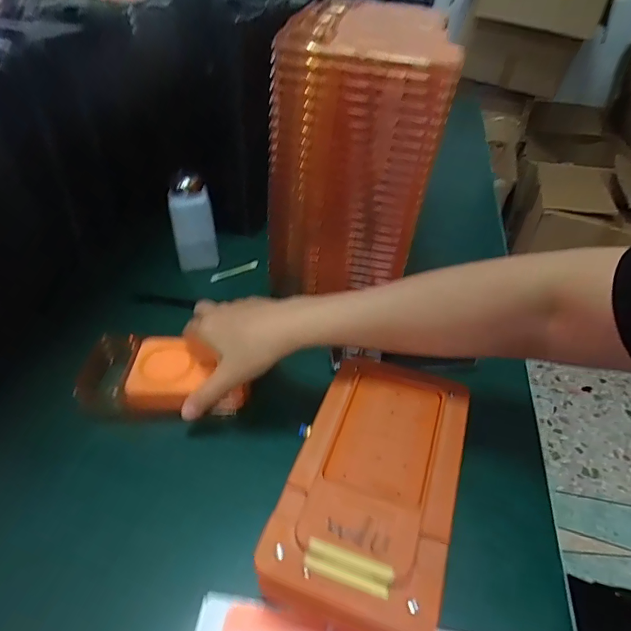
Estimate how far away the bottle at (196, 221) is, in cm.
60.2
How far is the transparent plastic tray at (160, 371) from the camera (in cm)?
45.4
